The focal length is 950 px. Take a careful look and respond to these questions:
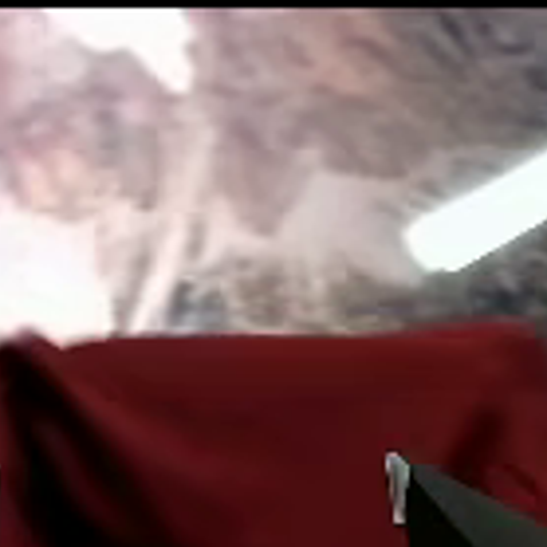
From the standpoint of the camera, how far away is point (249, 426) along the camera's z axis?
0.45 meters

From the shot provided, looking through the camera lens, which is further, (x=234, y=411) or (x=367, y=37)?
(x=367, y=37)

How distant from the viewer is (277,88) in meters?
0.61

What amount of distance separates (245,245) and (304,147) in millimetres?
88

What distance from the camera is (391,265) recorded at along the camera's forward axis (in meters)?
0.59

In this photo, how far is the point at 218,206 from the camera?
1.805 feet

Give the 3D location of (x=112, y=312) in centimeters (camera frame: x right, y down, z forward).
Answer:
(-8.4, 2.0, 49.1)

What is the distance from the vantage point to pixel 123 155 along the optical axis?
53.6 cm

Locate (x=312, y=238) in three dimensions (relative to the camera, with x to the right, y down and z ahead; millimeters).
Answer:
(23, -21, 570)

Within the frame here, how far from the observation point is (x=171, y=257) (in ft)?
1.71

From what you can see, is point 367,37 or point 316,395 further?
point 367,37

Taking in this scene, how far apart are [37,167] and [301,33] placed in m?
0.22

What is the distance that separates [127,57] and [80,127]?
0.06 meters

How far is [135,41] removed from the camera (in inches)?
22.65

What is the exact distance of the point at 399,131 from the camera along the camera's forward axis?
636mm

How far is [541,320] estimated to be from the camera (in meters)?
0.62

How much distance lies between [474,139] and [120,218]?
0.878ft

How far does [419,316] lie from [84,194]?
0.697 feet

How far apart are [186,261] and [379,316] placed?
12.2cm

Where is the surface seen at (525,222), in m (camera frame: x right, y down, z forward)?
(0.167, -0.033, 0.651)
